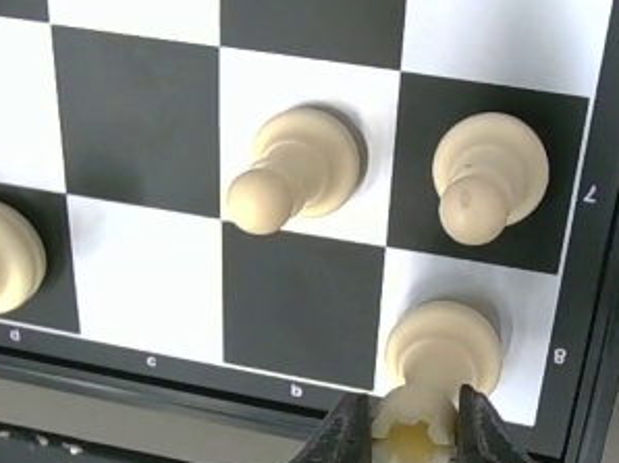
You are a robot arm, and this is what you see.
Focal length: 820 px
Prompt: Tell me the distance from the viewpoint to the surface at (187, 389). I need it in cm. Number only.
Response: 19.5

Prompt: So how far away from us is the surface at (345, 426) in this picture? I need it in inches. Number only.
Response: 4.8

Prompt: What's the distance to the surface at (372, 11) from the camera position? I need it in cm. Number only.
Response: 15.1

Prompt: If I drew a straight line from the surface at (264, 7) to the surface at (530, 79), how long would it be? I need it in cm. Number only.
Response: 5.1

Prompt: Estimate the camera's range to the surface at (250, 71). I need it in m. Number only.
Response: 0.162

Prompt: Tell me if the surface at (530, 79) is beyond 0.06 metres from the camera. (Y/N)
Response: Y

